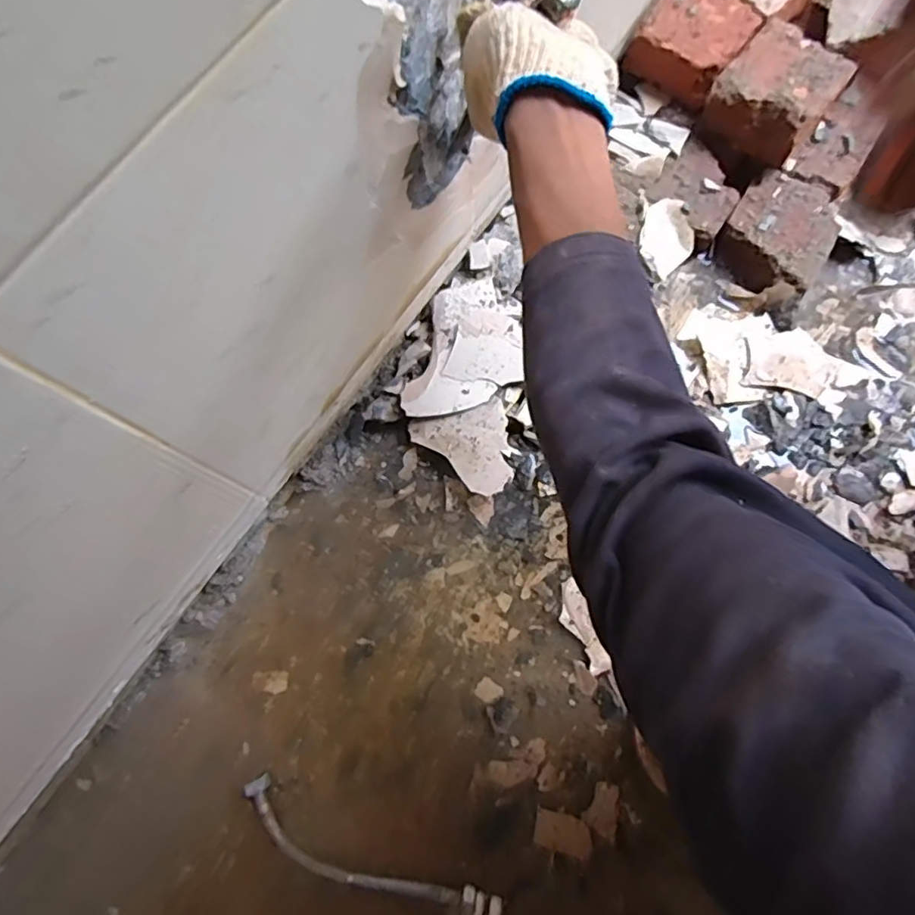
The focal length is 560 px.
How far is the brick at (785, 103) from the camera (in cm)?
59.5
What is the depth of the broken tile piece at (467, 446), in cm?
55.6
